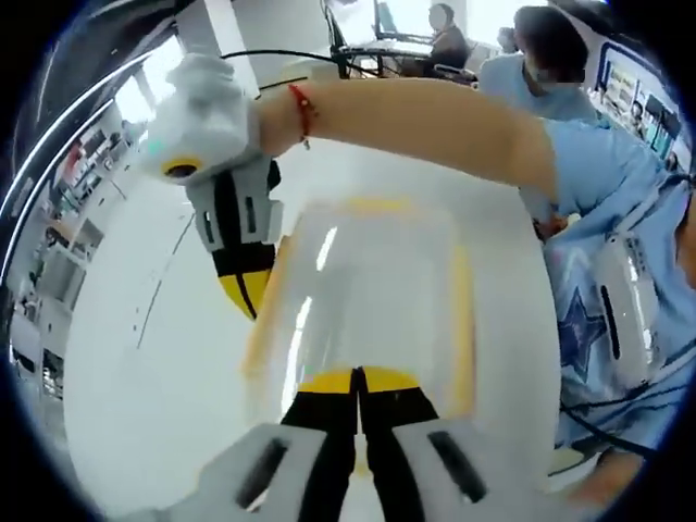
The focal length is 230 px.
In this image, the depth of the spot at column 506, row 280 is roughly 8.6 inches.
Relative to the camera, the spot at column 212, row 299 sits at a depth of 9.9 inches.
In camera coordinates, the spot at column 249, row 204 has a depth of 5.9 inches.
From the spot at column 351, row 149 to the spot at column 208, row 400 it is 17.2 inches.
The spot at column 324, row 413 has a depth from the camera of 2.6 inches.
